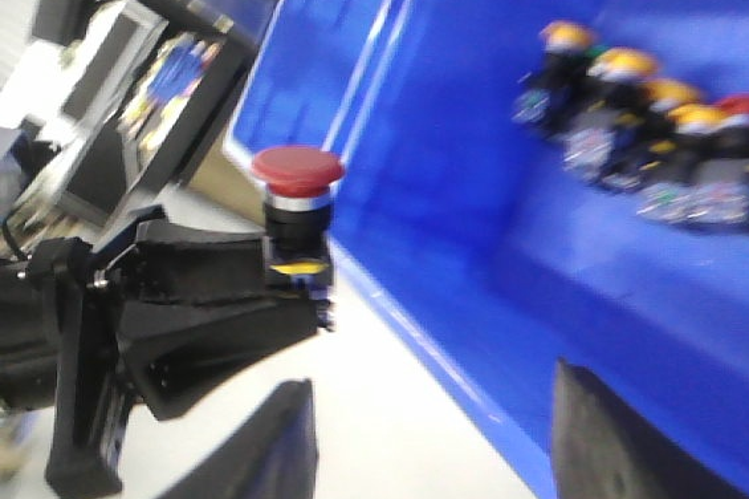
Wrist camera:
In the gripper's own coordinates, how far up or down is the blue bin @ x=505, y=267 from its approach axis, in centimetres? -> 14.4 centimeters down.
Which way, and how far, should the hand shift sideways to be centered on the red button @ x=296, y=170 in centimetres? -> 5.3 centimeters left.
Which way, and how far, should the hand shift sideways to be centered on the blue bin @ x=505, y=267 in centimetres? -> 6.7 centimeters right.
